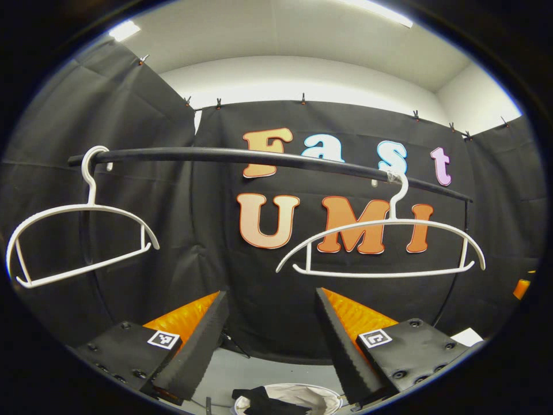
Input: quick check: the rail near (272, 157) or the spot at (247, 223) closer to cam?
Output: rail near (272, 157)
Input: nearer the camera? the spot at (237, 135) or the spot at (185, 257)
Output: spot at (185, 257)
Input: depth of the spot at (275, 312)
Give it in cm. Roughly is fine. Leave out the unit.
Output: 88
Input: How far does the spot at (171, 120) lie from the point of view of this shot in cm? Roughly is fine. Leave out the unit.
Output: 82
Input: Can you tell how far the spot at (363, 110) is from the camera in cm? Roughly is fine. Leave out the unit.
Output: 92
Input: Estimate the distance from the camera to the spot at (355, 120). Give it in cm. Roughly is fine. Leave out the unit.
Output: 92
Input: Estimate how far the rail near (272, 157) lies from the spot at (247, 223) in the physical scene. Give it in cm. Roughly is fine. Leave out the unit.
Output: 73
